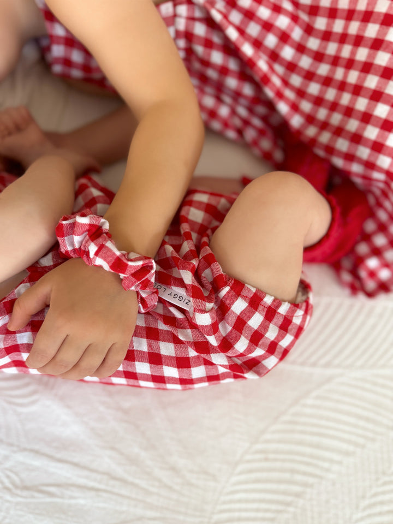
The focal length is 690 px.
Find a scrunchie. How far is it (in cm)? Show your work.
Position in the image: (107, 255)
Endpoints: (61, 219), (157, 295)
Apparent size = sqrt((157 - 61)^2 + (295 - 219)^2) = 122 px
Actual size: about 7.8 cm
Distance = focal length * actual size / apparent size = 690 * 7.8 / 122 = 44.1 cm
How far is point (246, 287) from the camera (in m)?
0.472
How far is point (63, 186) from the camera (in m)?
0.481
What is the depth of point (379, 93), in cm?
51.4
